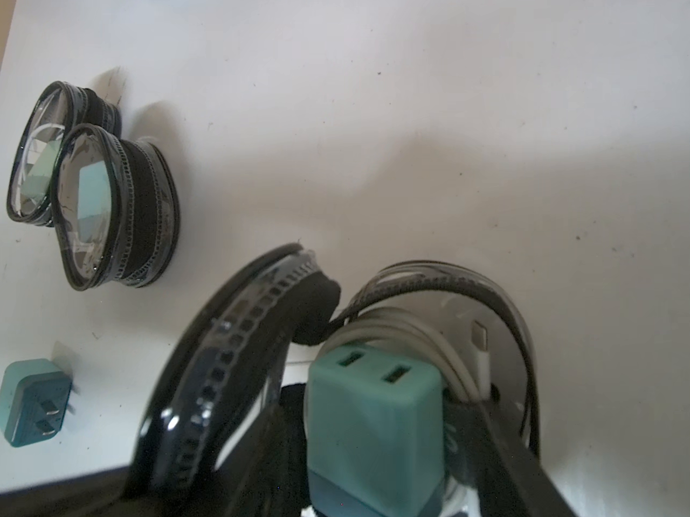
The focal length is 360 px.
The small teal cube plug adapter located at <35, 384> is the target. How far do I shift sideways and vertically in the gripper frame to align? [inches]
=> left: 9.0 in; down: 4.6 in
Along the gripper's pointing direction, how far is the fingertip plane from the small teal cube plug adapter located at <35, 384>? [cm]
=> 10.9 cm
